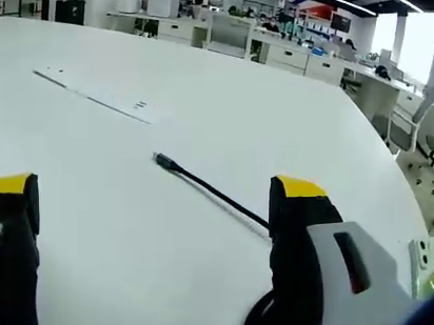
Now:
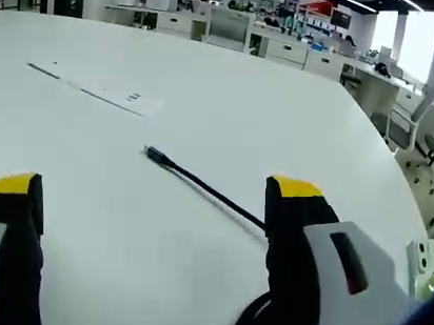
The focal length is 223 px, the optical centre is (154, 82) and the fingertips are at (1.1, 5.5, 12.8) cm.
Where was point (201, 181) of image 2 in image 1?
[210, 186]
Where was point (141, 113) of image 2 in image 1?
[148, 120]
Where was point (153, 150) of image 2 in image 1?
[162, 157]
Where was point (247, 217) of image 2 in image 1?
[254, 219]
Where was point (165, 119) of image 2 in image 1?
[171, 125]
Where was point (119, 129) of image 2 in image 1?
[127, 137]
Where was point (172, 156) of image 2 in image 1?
[180, 161]
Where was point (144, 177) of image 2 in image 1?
[150, 183]
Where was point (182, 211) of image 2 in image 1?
[192, 215]
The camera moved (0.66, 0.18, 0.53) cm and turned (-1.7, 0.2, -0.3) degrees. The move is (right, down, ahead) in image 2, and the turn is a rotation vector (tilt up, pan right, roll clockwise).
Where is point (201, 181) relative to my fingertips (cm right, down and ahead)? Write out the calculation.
Match in image 1: (210, 186)
Lens distortion: too large to triangulate
Estimated depth ≈ 17.8 cm
Right of the camera ≈ 4.2 cm
Down from the camera ≈ 8.7 cm
Offset = (right, down, depth) - fingertips = (4.2, 8.7, 17.8) - (1.1, 5.5, 12.8) = (3.1, 3.2, 5.0) cm
Between the fingers? no
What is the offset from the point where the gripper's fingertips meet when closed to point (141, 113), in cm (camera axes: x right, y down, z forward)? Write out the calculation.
Match in image 1: (148, 120)
Lens distortion: small
With the camera's turn undone = (148, 120) rotated by (1.7, -0.2, 0.3) degrees = (147, 113)
Parallax in x = 147 - 141 = 6 px, too small to triangulate
Estimated depth ≈ 29.3 cm
Right of the camera = (x - centre x) · depth / focal length = (141 - 154) · 29.3 / 223 = -1.7 cm
Down from the camera = (y - centre y) · depth / focal length = (113 - 82) · 29.3 / 223 = 4.1 cm
Offset = (right, down, depth) - fingertips = (-1.7, 4.1, 29.3) - (1.1, 5.5, 12.8) = (-2.8, -1.4, 16.5) cm
Between the fingers? no
